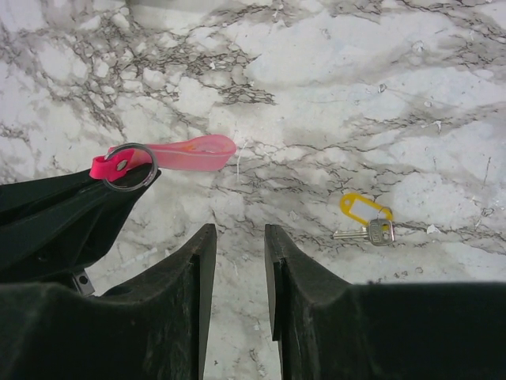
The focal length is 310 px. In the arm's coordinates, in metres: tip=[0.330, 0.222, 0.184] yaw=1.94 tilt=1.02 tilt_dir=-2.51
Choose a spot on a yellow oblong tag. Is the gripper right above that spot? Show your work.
Yellow oblong tag: pixel (360, 209)
Spot straight below the gripper: (312, 223)
Offset right in the picture ≈ 0.046 m
Offset up in the picture ≈ 0.012 m
Picture right, in the arm's axes = (cos(yaw), sin(yaw)) = (cos(1.94), sin(1.94)) = (-0.361, 0.933)
Picture up, in the arm's axes = (-sin(yaw), cos(yaw)) = (-0.933, -0.361)
Move = offset right * picture right + offset up * picture up = 0.046 * (-0.361, 0.933) + 0.012 * (-0.933, -0.361) = (-0.028, 0.039) m
Target = tip + move = (0.330, 0.222) + (-0.028, 0.039) = (0.302, 0.261) m
Distance to move = sqrt((-0.028)^2 + 0.039^2) = 0.048 m
Lined up (within 0.02 m)? 0.048 >= 0.02, so no
